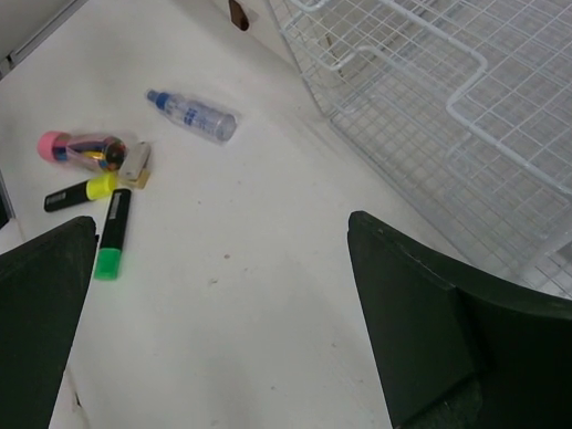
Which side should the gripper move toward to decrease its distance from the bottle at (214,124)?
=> left
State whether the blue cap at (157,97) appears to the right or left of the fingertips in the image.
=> left
